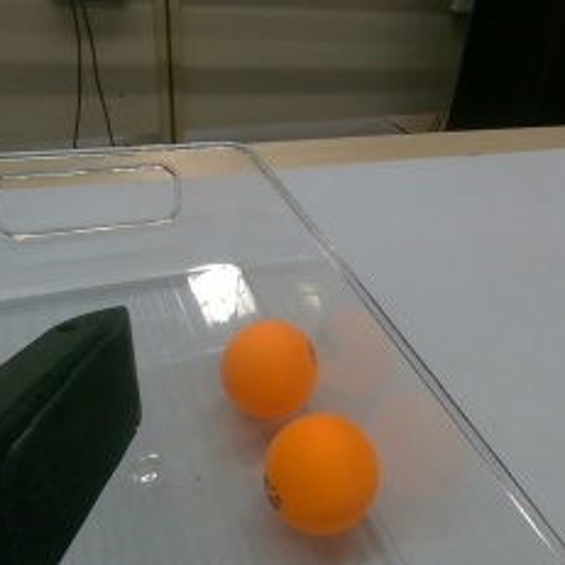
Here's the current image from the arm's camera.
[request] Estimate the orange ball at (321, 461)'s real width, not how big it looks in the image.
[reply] 39 mm
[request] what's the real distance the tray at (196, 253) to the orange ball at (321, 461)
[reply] 185 mm
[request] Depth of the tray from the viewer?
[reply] 323 mm
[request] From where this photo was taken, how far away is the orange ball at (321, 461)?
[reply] 175 mm
